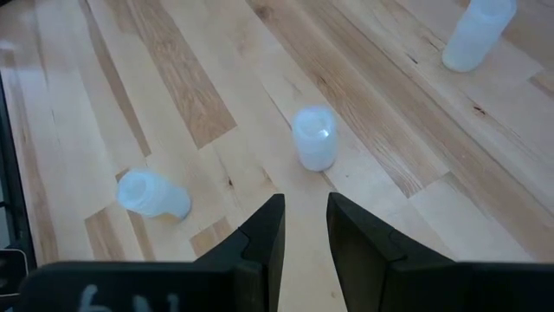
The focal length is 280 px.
<question>What's the depth to the point at (x=466, y=194)?</question>
<answer>22.8 cm.</answer>
<question>Please tell me the depth of the point at (x=512, y=235) as seen from the camera.</question>
<answer>21.2 cm.</answer>
<question>Estimate depth: the point at (x=452, y=74).</question>
<answer>26.7 cm.</answer>
<question>how far is it the point at (x=512, y=235) to the point at (x=466, y=194)</question>
<answer>4.1 cm.</answer>
<question>Depth reading at the point at (x=263, y=104)?</question>
<answer>29.1 cm.</answer>
<question>The point at (x=102, y=152) is further than the point at (x=223, y=214) by how much?</question>
<answer>4.8 cm.</answer>
<question>What is the true 3D distance from the point at (x=102, y=152) to the point at (x=263, y=104)?</question>
<answer>18.4 cm.</answer>
<question>Find the depth of the point at (x=42, y=239).</question>
<answer>27.8 cm.</answer>
